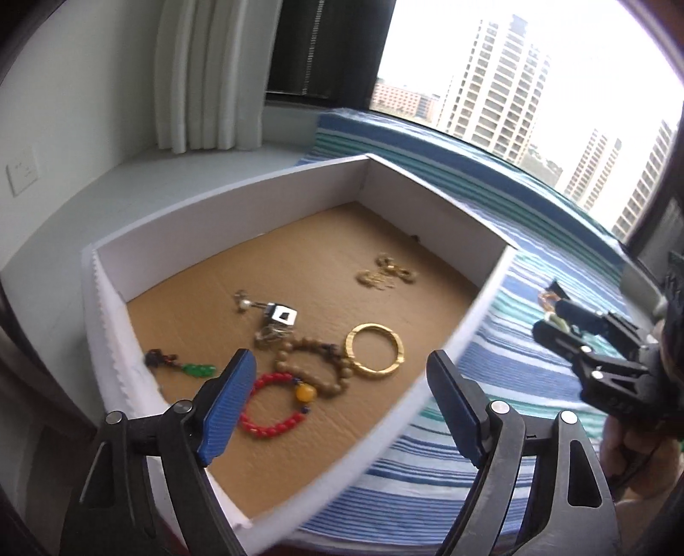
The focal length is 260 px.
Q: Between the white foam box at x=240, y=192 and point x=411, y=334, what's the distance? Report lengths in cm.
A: About 27.6 cm.
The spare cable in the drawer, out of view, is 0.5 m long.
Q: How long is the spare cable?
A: 0.5 m
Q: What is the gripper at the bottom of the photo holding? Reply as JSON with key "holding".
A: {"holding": null}
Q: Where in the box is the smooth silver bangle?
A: The smooth bangle is gold, not silver; it's on the right side.
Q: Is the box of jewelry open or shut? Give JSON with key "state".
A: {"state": "open"}
